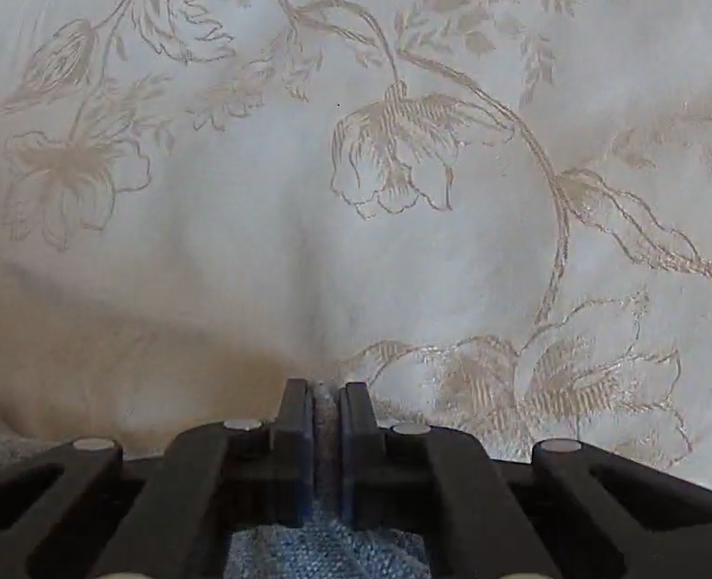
Guess how far the surface at (255, 243) is from the lens. Measure in inches.
7.9 in
ok so the surface at (64, 186) and the surface at (711, 245), which one is further away from the camera in this shot
the surface at (64, 186)
Distance from the surface at (255, 243) to the surface at (464, 376), in inches?
2.9 in
How far is the surface at (711, 245) located from the surface at (302, 125), in inches?
5.1 in
Where along the depth axis is the surface at (464, 376), counting from the camera, in inches?
6.6 in
Quick one: depth of the surface at (503, 288), in inches?
6.9 in
Tell me if the surface at (680, 75) is nearer to the camera than 10 in.
yes
